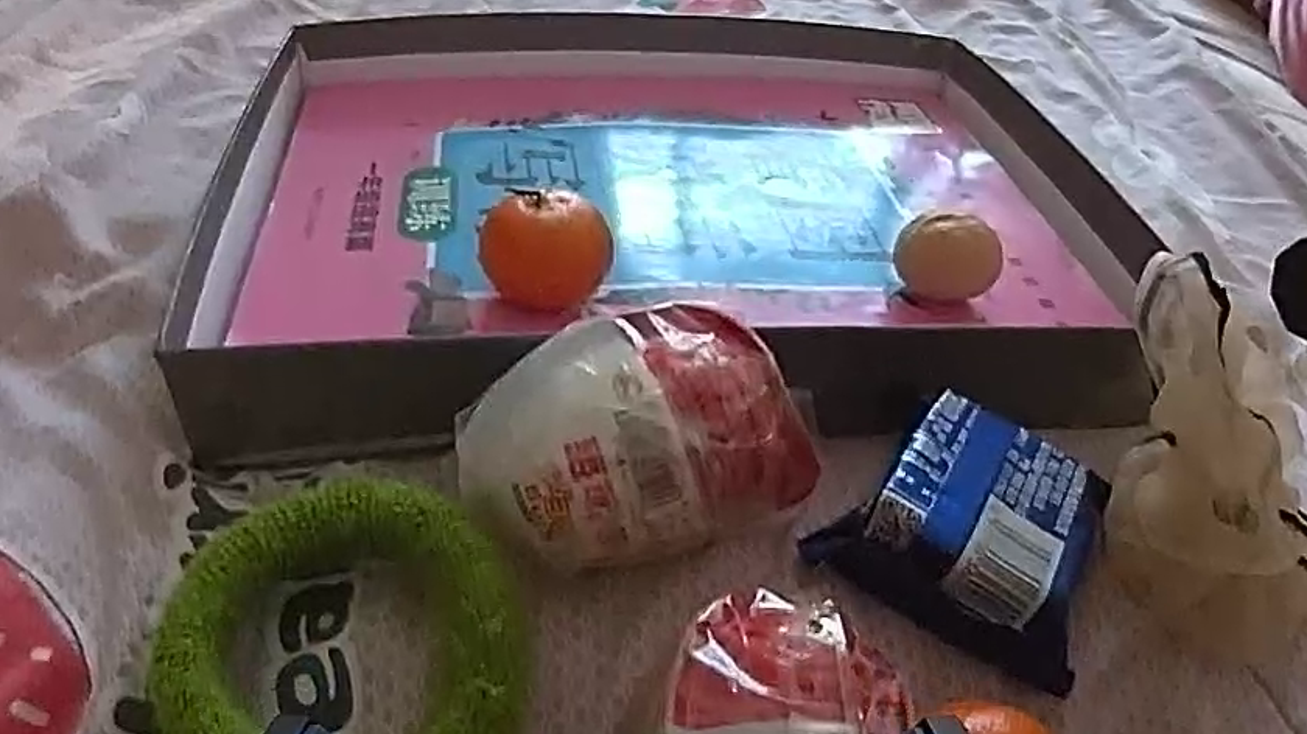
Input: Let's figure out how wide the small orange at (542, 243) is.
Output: 3.8 cm.
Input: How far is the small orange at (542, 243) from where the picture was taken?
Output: 25.9 cm.
